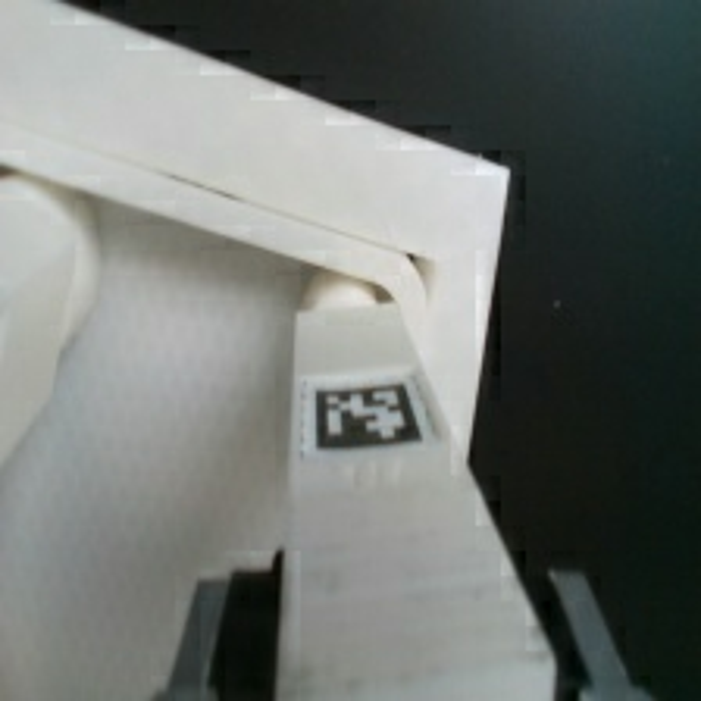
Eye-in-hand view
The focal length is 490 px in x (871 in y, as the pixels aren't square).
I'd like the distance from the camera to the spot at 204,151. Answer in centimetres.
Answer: Close to 15.0 centimetres.
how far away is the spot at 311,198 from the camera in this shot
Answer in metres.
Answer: Somewhere near 0.155 metres.
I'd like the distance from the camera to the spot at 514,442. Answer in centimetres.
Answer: Roughly 20.9 centimetres from the viewpoint.
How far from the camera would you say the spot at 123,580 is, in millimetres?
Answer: Its depth is about 197 millimetres.
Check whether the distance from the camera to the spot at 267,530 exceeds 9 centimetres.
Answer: Yes
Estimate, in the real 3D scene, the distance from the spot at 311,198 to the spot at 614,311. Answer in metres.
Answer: Roughly 0.132 metres.
